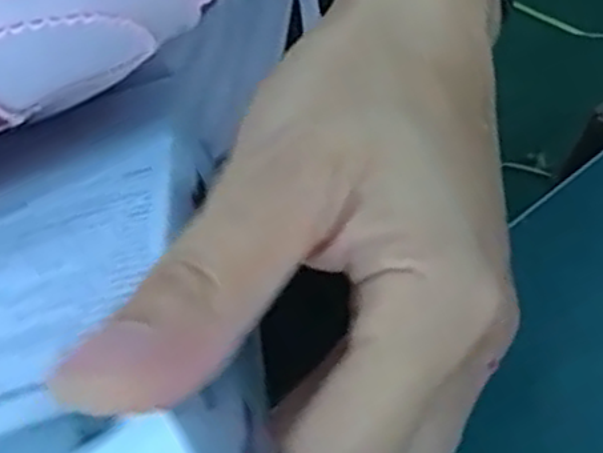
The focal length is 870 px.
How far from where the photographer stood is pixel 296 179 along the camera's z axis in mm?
176

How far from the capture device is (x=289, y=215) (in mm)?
172

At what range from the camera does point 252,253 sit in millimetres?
167

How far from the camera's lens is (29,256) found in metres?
0.213

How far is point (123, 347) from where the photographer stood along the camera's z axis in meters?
0.150

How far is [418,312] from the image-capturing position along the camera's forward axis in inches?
6.61

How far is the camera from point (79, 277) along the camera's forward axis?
7.87 inches

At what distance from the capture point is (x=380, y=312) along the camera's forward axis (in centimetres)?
17.1
